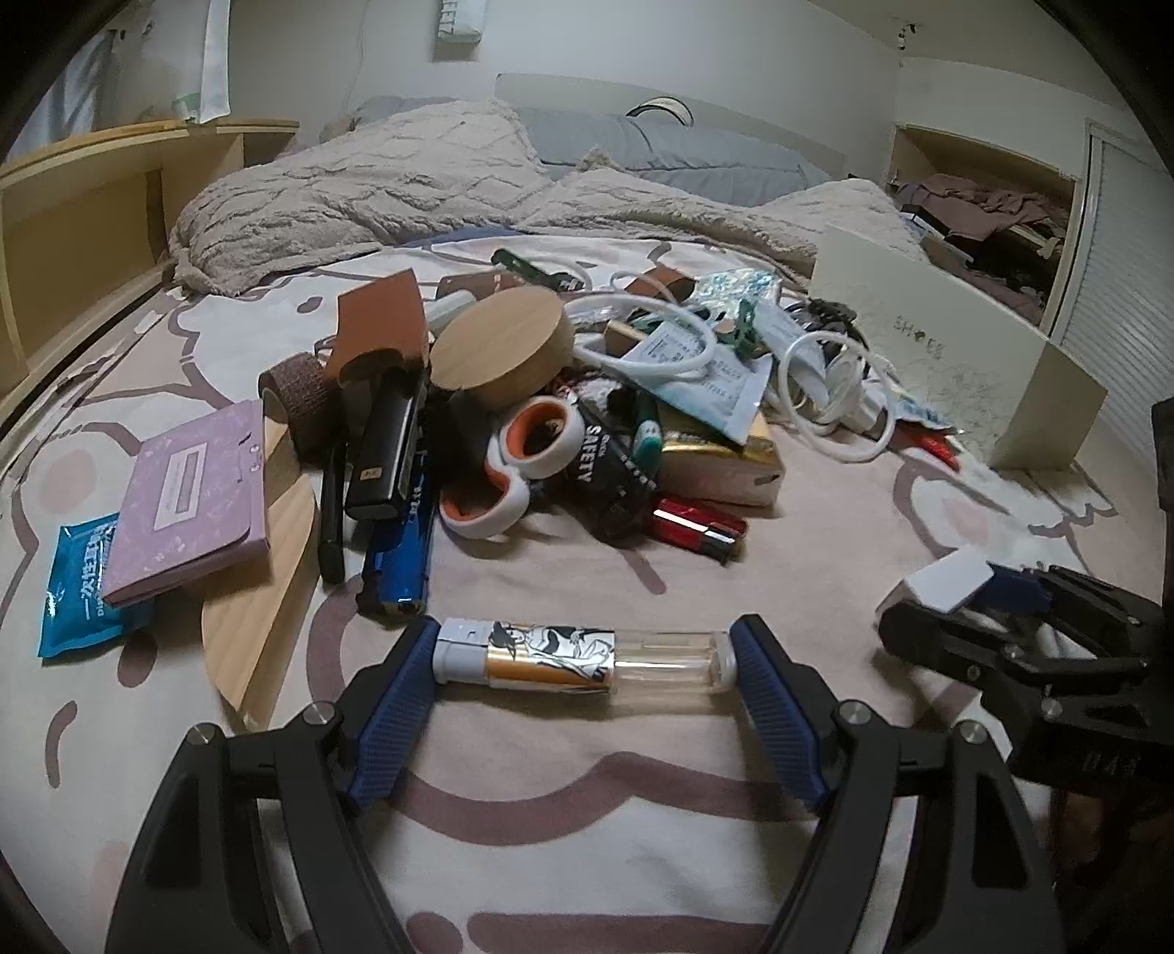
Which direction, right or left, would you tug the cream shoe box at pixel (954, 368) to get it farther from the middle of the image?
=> right
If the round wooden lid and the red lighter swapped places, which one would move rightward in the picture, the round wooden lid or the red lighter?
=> the round wooden lid
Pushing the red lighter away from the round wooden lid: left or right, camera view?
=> right
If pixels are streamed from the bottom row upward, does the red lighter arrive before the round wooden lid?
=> yes
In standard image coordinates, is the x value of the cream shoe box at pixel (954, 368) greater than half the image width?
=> yes
